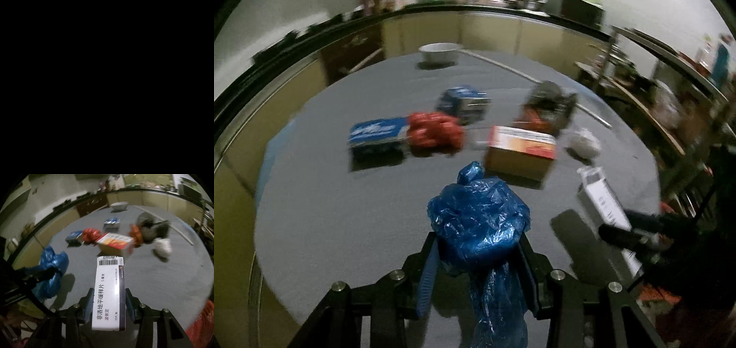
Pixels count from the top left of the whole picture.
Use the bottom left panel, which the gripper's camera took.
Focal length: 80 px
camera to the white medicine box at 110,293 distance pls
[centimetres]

10.2

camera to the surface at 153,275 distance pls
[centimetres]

15.5

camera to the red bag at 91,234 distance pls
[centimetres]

26.1

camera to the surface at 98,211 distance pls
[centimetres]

58.4

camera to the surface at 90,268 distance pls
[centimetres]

20.9

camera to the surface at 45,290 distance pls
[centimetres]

11.2

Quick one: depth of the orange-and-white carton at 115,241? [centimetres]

18.4

